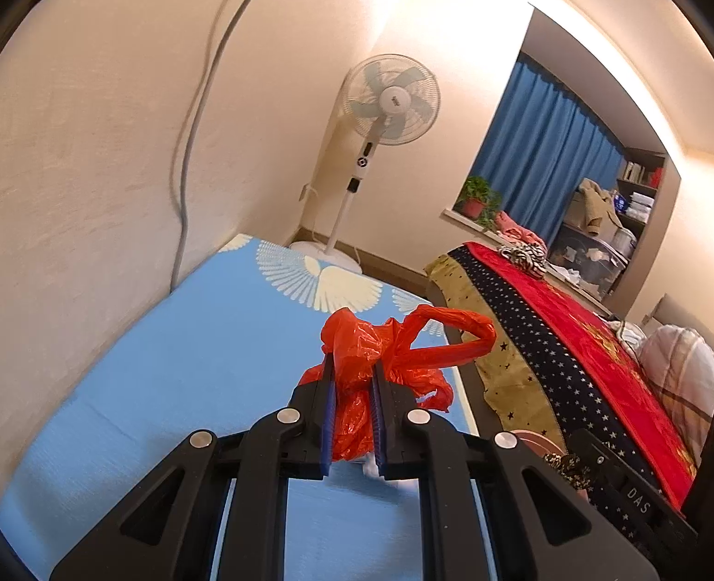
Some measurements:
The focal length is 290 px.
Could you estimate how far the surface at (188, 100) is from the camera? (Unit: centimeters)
21.2 centimeters
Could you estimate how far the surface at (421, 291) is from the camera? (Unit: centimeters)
159.7 centimeters
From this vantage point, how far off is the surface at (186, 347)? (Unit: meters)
0.285 meters
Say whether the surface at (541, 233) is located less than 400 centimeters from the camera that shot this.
yes
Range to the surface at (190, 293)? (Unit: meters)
0.359 meters
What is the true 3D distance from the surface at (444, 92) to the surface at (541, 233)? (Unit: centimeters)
163.8 centimeters
